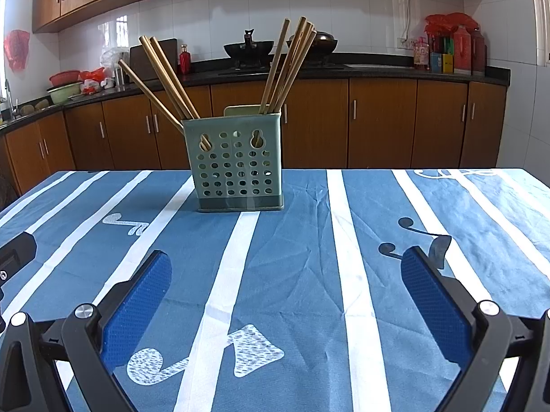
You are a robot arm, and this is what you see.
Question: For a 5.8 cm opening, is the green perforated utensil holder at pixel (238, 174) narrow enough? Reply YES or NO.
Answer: NO

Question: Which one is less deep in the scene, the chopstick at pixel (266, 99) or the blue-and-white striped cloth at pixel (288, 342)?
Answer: Should be the blue-and-white striped cloth.

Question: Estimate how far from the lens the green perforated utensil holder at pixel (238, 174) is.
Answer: Around 0.371 m.

